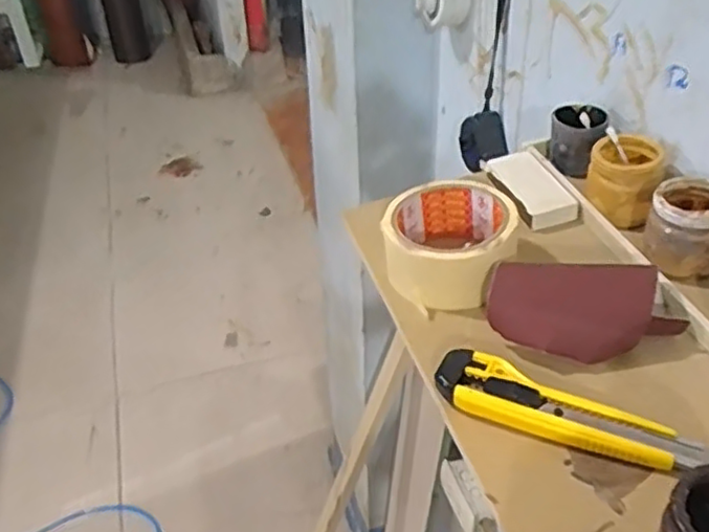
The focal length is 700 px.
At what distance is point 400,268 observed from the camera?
0.485 metres

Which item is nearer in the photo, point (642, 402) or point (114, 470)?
point (642, 402)

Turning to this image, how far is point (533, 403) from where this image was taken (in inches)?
15.75

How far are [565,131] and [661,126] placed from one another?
7.7 centimetres

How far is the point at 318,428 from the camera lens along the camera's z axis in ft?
6.422

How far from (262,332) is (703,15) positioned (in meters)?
2.041

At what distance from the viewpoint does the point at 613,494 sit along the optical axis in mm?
363

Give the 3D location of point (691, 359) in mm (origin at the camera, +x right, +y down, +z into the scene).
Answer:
(213, 59, 427)

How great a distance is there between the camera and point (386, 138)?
1054 mm

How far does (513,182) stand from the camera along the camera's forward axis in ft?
1.910

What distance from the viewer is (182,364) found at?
88.00 inches

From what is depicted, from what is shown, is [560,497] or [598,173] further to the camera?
[598,173]

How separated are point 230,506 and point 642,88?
5.192 ft

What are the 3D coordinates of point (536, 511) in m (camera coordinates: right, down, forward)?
(0.096, 0.130, 0.363)

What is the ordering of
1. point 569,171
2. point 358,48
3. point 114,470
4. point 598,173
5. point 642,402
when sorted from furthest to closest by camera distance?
point 114,470
point 358,48
point 569,171
point 598,173
point 642,402

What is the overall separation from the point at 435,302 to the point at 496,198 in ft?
0.307

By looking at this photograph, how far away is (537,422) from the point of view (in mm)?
396

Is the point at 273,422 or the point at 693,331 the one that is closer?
the point at 693,331

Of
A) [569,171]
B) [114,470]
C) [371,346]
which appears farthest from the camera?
[114,470]

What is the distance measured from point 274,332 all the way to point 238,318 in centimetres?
18.3

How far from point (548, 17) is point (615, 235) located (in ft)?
0.864

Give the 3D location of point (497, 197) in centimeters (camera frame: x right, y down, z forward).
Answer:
(10.7, -5.1, 51.3)

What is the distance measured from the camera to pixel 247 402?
204.8 cm
